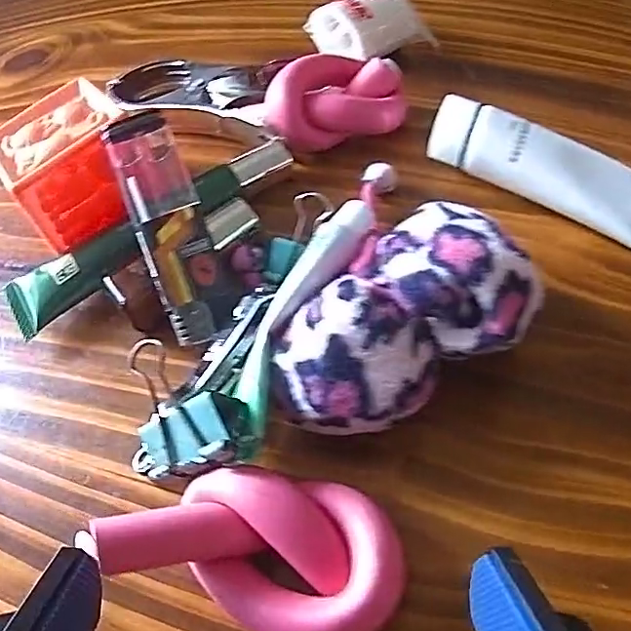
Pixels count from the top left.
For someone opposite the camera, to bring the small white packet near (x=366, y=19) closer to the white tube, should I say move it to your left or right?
Left.

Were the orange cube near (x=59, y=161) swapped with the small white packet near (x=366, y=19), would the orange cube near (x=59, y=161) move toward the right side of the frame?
Yes.

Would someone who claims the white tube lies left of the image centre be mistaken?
Yes.

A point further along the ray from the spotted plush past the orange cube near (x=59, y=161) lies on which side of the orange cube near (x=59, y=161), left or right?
Left.

